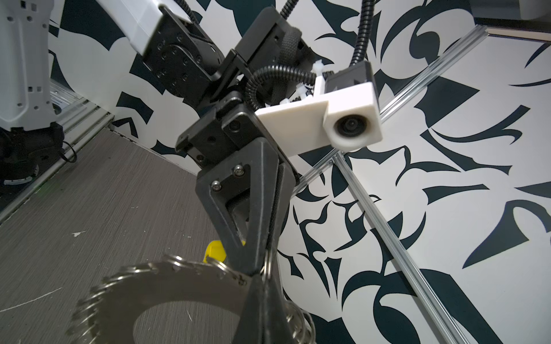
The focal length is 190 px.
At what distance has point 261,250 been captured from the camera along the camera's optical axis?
0.348ft

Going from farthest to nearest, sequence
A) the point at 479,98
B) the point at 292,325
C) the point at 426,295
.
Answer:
the point at 479,98 → the point at 426,295 → the point at 292,325

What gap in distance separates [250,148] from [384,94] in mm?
764

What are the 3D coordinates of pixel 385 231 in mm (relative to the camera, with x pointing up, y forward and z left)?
(-147, 531, -338)

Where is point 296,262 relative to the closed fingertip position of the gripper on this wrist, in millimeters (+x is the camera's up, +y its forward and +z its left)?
(-271, 654, -128)

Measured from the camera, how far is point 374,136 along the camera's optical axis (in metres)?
0.121

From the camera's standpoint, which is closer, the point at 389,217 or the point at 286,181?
the point at 286,181

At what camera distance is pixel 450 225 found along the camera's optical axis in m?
0.454

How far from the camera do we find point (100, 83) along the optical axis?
0.593 m

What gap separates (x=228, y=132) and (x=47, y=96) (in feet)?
1.245

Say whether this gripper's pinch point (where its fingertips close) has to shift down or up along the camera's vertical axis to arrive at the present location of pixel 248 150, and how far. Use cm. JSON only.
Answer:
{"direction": "up", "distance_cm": 6.6}

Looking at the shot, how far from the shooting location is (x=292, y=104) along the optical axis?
139 mm

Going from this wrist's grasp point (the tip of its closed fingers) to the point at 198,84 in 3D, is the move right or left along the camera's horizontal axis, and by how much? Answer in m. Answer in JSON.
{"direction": "left", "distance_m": 0.065}

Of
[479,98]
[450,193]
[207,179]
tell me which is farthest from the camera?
[479,98]

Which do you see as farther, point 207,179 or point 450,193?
point 450,193

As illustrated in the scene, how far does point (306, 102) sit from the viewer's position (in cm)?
13.2

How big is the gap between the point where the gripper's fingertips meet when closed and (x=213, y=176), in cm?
7.8

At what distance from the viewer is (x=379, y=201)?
1.990 feet

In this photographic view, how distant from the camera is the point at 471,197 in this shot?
447mm

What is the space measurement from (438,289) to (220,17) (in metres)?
0.816

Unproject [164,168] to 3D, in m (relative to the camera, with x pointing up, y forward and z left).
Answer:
(0.017, 0.664, 0.339)

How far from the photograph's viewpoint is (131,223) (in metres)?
0.484

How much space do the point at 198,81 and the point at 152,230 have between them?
0.449m

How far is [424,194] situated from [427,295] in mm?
236

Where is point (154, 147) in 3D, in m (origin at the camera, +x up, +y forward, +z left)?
(0.096, 0.738, 0.415)

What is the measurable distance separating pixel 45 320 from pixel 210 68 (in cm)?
45.0

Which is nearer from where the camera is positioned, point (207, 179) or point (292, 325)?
point (292, 325)
